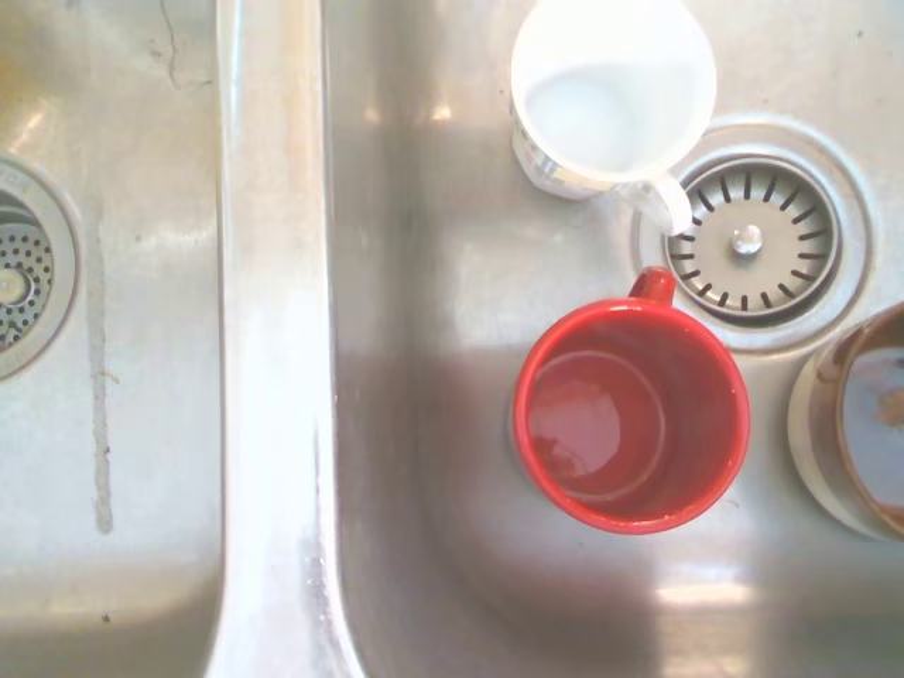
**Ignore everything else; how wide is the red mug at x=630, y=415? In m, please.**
about 0.094m

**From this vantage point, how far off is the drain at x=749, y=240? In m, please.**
about 0.434m

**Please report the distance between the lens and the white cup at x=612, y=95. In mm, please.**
about 416mm

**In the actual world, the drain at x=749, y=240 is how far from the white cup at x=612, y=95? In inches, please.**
about 4.0in

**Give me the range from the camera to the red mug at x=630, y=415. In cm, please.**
about 42.2cm

